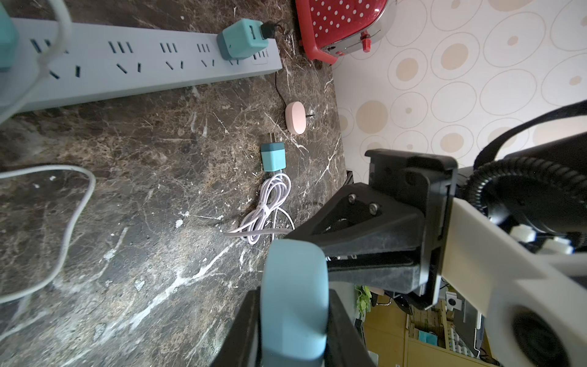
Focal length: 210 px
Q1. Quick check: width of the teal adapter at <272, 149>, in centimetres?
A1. roughly 4 cm

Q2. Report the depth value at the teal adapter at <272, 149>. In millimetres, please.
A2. Close to 339 mm.

